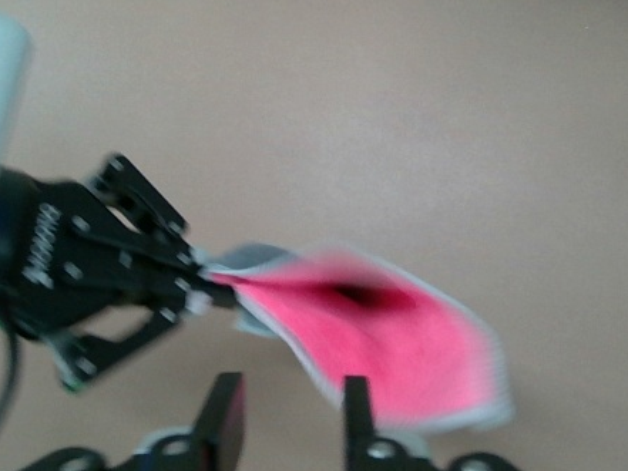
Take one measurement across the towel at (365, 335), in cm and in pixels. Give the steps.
Actual size ~ 6.8 cm
Opposite edges: (332, 399), (398, 272)
Apparent size = sqrt((398 - 332)**2 + (399 - 272)**2) = 143 px
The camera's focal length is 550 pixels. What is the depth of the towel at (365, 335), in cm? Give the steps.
Depth = focal length * actual size / apparent size = 550 * 6.8 / 143 = 26.2 cm
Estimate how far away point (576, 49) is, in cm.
55.3
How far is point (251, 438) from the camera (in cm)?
56.3
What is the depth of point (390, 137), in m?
0.581
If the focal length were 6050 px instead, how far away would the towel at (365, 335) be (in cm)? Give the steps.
Depth = focal length * actual size / apparent size = 6050 * 6.8 / 143 = 287.7 cm
